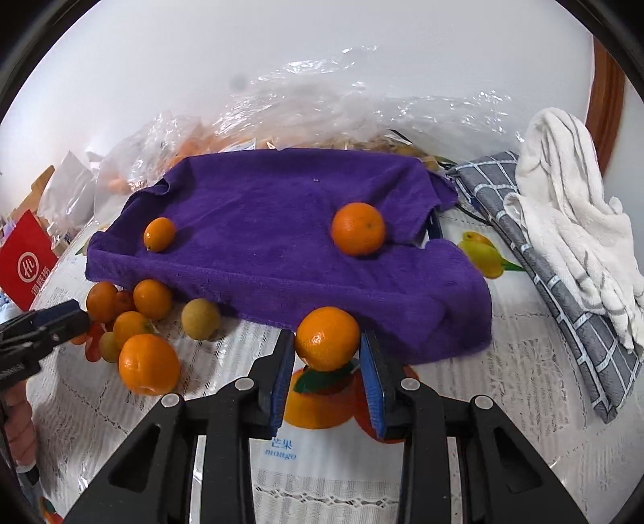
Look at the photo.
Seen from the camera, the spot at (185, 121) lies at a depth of 31.0 centimetres.
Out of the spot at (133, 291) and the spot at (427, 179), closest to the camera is the spot at (133, 291).
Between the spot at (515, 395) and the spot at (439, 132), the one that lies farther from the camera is the spot at (439, 132).
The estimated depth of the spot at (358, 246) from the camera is 17.7 centimetres.
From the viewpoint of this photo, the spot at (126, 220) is 21.3 centimetres away.
